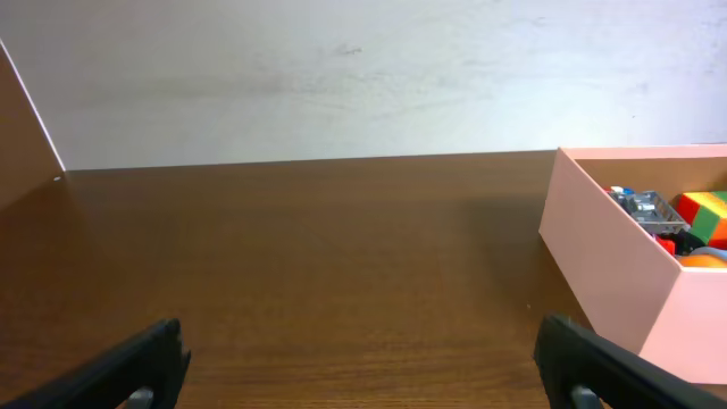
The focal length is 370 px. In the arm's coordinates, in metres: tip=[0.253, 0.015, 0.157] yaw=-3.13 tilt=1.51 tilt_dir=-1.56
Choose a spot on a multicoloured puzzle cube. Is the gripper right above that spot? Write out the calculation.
Multicoloured puzzle cube: at (702, 205)
Where the gripper would land: below the picture
Gap right in the picture ~ 0.321 m
Gap up in the picture ~ 0.240 m
Picture right, in the arm's axes = (cos(yaw), sin(yaw)) = (cos(-3.13), sin(-3.13)) = (-1.000, -0.012)
Picture up, in the arm's axes = (-sin(yaw), cos(yaw)) = (0.012, -1.000)
Move = gap right * picture right + gap up * picture up = 0.321 * (-1.000, -0.012) + 0.240 * (0.012, -1.000) = (-0.318, -0.244) m
New position = tip + move = (0.253, 0.015) + (-0.318, -0.244) = (-0.065, -0.229) m
Length of the move = sqrt((-0.318)**2 + (-0.244)**2) = 0.401 m
Lined up (within 0.02 m)? 0.401 >= 0.02, so no
